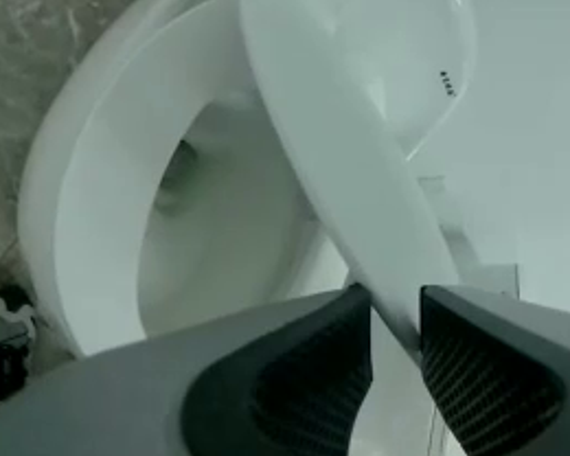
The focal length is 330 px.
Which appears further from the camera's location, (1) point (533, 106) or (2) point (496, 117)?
(2) point (496, 117)

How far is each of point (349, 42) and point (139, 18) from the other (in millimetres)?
285

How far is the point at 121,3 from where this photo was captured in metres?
0.61

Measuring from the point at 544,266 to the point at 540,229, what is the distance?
0.27m

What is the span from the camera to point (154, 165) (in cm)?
27.0

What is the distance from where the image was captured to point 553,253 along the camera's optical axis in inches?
40.00

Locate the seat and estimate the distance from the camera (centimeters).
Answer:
(90, 211), 24.1 centimeters

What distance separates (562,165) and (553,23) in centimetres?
44.4

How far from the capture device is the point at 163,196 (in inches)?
21.70

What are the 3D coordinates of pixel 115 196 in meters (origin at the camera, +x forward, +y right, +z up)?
(0.252, -0.126, 0.018)

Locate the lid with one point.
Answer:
[343,130]

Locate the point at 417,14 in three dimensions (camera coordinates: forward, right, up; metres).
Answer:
(0.356, 0.166, 0.285)

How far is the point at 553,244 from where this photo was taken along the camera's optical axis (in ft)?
3.22

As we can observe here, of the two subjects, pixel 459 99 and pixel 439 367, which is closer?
pixel 439 367

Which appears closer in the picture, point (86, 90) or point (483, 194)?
point (86, 90)

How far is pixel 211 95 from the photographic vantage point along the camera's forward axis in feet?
0.95

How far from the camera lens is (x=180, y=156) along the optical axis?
59.6 cm

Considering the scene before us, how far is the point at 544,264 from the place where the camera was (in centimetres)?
109.0

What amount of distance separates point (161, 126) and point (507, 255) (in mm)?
1314
